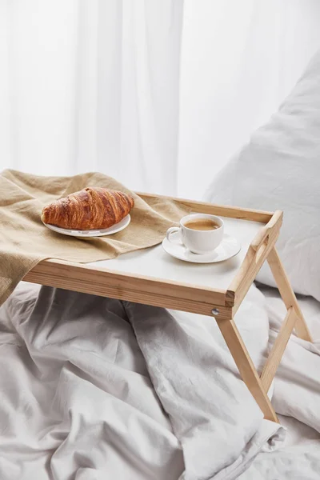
longest extent of the white round plate at (x=92, y=231) = 0.14 meters.
camera depth of the croissant = 1.62 meters.
the croissant tip-to-tip length = 0.15 meters.
distance from camera to the white round plate at (x=92, y=231) = 1.63 meters.
the white coffee cup estimated length = 0.09 meters.
